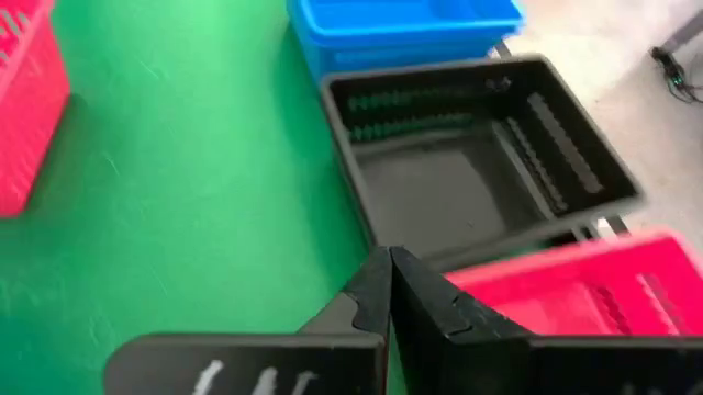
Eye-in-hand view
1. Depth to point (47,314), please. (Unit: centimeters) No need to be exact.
Roughly 16 centimeters.
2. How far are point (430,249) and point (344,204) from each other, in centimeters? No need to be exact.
About 6 centimeters.
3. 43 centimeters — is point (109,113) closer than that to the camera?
Yes.
